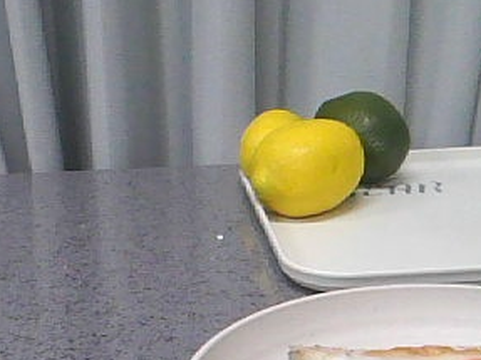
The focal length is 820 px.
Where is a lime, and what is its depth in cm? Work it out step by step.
Pixel: (381, 126)
Edges: (343, 94), (396, 168)
Size in pixels = √((396 − 343)² + (168 − 94)²) = 91 px
True size ≈ 6.7 cm
Distance from the camera = focal length × true size / size in pixels = 820 × 6.7 / 91 = 60.4 cm
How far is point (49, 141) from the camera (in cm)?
72.2
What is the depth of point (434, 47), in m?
0.691
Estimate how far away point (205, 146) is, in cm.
72.4
